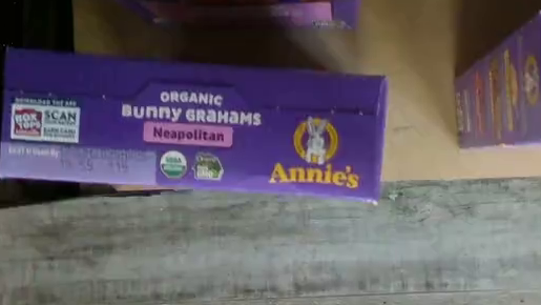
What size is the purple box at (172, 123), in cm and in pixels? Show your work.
Actual size ≈ 13.5 cm
Edge pixels: (3, 112), (382, 138)
Apparent size = sqrt((382 - 3)^2 + (138 - 112)^2) = 380 px
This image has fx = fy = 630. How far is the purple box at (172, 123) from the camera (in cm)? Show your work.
Distance from the camera = focal length * actual size / apparent size = 630 * 13.5 / 380 = 22.4 cm
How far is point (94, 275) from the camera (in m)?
0.502
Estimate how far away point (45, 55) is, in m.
0.227
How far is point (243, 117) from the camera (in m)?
0.222
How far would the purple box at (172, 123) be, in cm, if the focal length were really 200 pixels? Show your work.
Distance from the camera = focal length * actual size / apparent size = 200 * 13.5 / 380 = 7.1 cm
